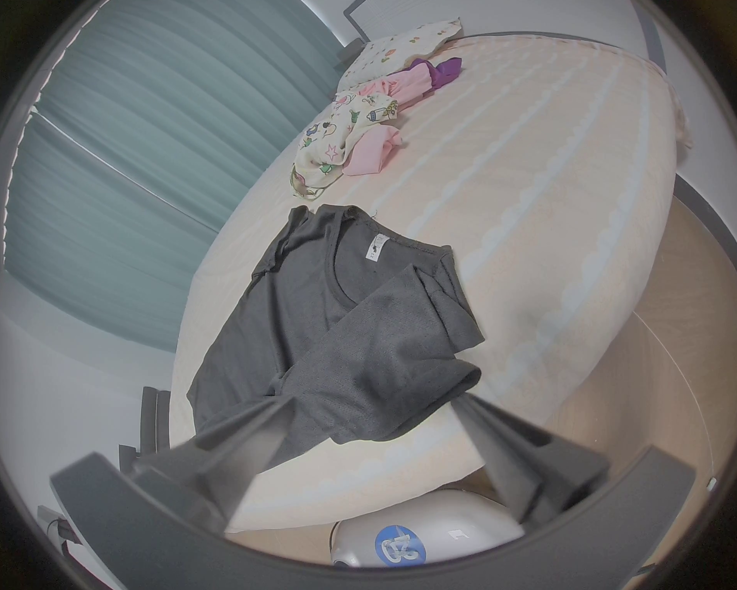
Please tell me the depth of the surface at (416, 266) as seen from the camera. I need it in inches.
6.7 inches.
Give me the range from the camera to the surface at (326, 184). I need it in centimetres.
34.9 centimetres.
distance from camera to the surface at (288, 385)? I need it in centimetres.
17.1 centimetres.
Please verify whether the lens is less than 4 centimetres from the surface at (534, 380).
No.
